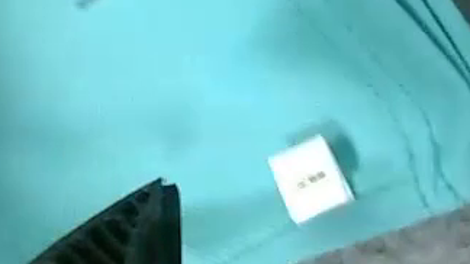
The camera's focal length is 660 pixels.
Input: How much is the width of the little white tag in cm?
Output: about 1.7 cm
Input: At what distance from the camera does the little white tag appear in cm?
Output: about 16.4 cm
